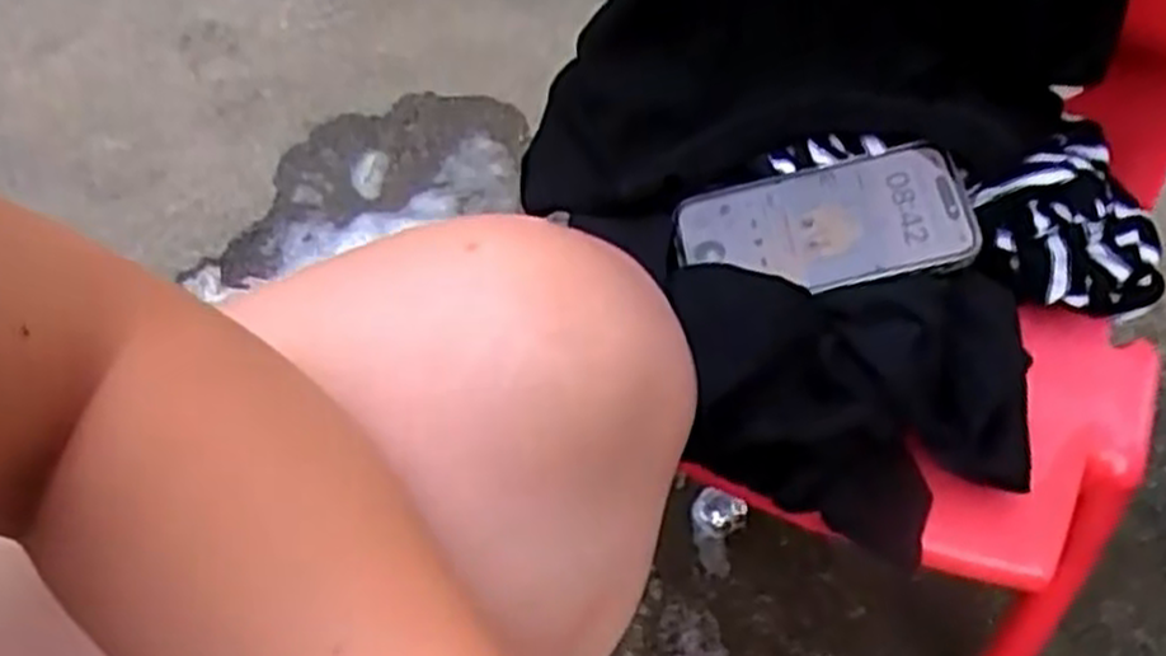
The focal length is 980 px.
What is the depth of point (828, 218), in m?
0.514
